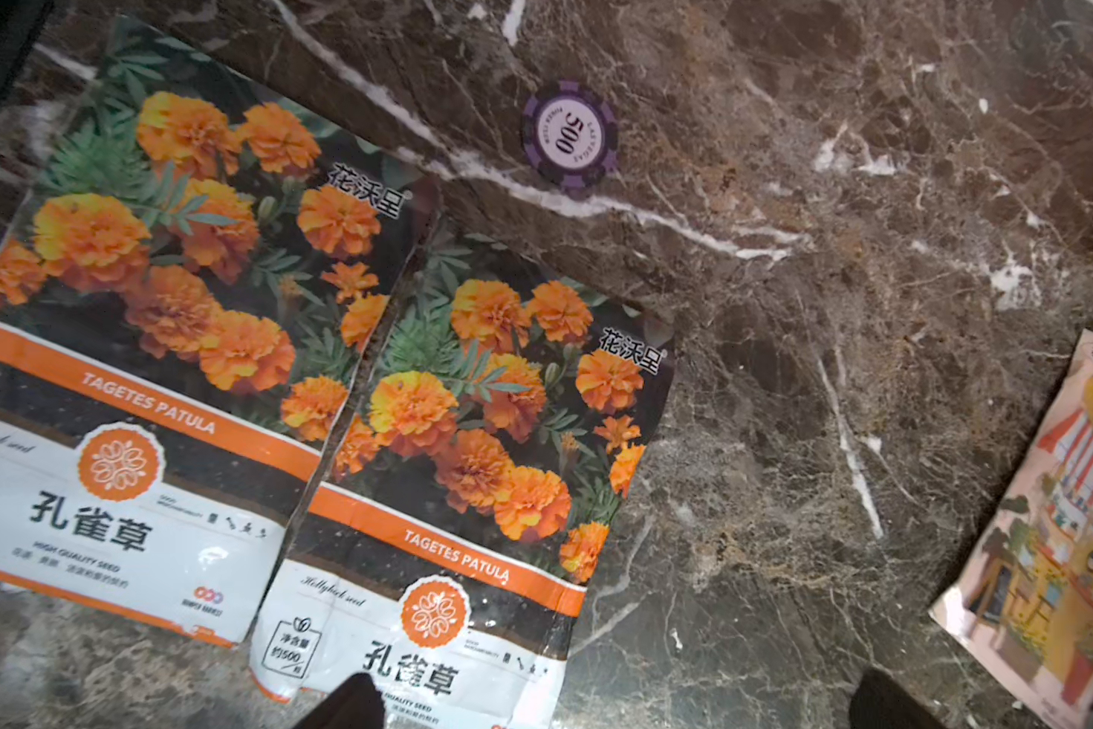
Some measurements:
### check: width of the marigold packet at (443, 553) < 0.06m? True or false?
False.

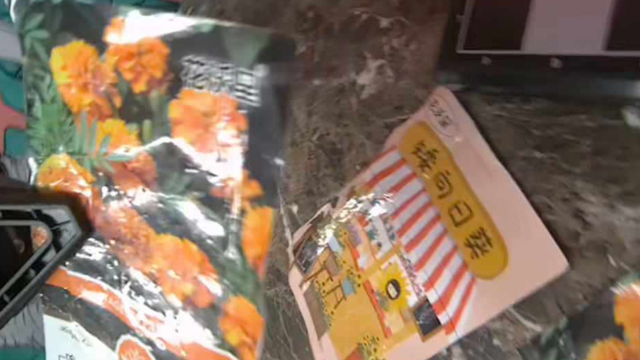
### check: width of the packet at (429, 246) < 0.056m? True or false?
False.

